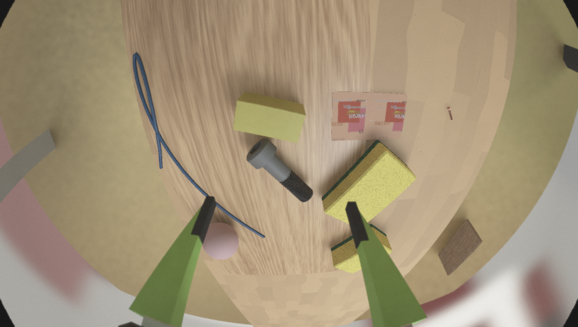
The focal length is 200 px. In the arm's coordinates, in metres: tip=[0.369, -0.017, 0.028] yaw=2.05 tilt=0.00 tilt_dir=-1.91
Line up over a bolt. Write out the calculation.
Bolt: pixel (278, 169)
Spot straight below the gripper: (283, 144)
Gap right in the image ~ -0.003 m
Gap up in the image ~ -0.017 m
Image right, in the arm's axes = (cos(yaw), sin(yaw)) = (cos(2.05), sin(2.05)) = (-0.461, 0.887)
Image up, in the arm's axes = (-sin(yaw), cos(yaw)) = (-0.887, -0.461)
Move = gap right * image right + gap up * image up = -0.003 * (-0.461, 0.887) + (-0.017) * (-0.887, -0.461) = (0.016, 0.005) m
Target = tip + move = (0.369, -0.017) + (0.016, 0.005) = (0.385, -0.012) m
Length of the move = sqrt(0.016**2 + 0.005**2) = 0.017 m
Lined up before moving (within 0.02 m)? 0.017 < 0.02, so yes
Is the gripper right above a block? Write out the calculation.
Block: pixel (269, 116)
Spot straight below the gripper: (283, 144)
Gap right in the image ~ -0.012 m
Gap up in the image ~ 0.042 m
Image right, in the arm's axes = (cos(yaw), sin(yaw)) = (cos(2.05), sin(2.05)) = (-0.461, 0.887)
Image up, in the arm's axes = (-sin(yaw), cos(yaw)) = (-0.887, -0.461)
Move = gap right * image right + gap up * image up = -0.012 * (-0.461, 0.887) + 0.042 * (-0.887, -0.461) = (-0.032, -0.030) m
Target = tip + move = (0.369, -0.017) + (-0.032, -0.030) = (0.337, -0.047) m
Length of the move = sqrt((-0.032)**2 + (-0.030)**2) = 0.044 m
Lined up (within 0.02 m)? 0.044 >= 0.02, so no
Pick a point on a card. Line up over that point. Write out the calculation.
Card: pixel (367, 115)
Spot straight below the gripper: (283, 144)
Gap right in the image ~ 0.087 m
Gap up in the image ~ 0.040 m
Image right, in the arm's axes = (cos(yaw), sin(yaw)) = (cos(2.05), sin(2.05)) = (-0.461, 0.887)
Image up, in the arm's axes = (-sin(yaw), cos(yaw)) = (-0.887, -0.461)
Move = gap right * image right + gap up * image up = 0.087 * (-0.461, 0.887) + 0.040 * (-0.887, -0.461) = (-0.076, 0.059) m
Target = tip + move = (0.369, -0.017) + (-0.076, 0.059) = (0.293, 0.042) m
Length of the move = sqrt((-0.076)**2 + 0.059**2) = 0.096 m
Lined up before moving (within 0.02 m)? 0.096 >= 0.02, so no
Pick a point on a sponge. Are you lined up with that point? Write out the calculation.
Sponge: pixel (369, 184)
Spot straight below the gripper: (283, 144)
Gap right in the image ~ 0.097 m
Gap up in the image ~ -0.029 m
Image right, in the arm's axes = (cos(yaw), sin(yaw)) = (cos(2.05), sin(2.05)) = (-0.461, 0.887)
Image up, in the arm's axes = (-sin(yaw), cos(yaw)) = (-0.887, -0.461)
Move = gap right * image right + gap up * image up = 0.097 * (-0.461, 0.887) + (-0.029) * (-0.887, -0.461) = (-0.019, 0.099) m
Target = tip + move = (0.369, -0.017) + (-0.019, 0.099) = (0.350, 0.082) m
Length of the move = sqrt((-0.019)**2 + 0.099**2) = 0.101 m
Lined up (within 0.02 m)? 0.101 >= 0.02, so no
